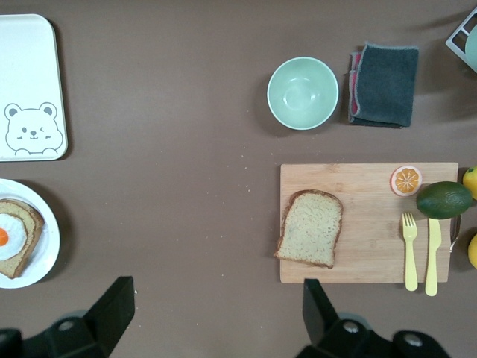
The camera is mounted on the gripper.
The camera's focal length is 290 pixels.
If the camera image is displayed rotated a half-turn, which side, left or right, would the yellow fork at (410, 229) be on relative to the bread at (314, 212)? Left
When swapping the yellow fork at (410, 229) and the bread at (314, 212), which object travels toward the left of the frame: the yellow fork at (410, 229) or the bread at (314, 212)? The yellow fork
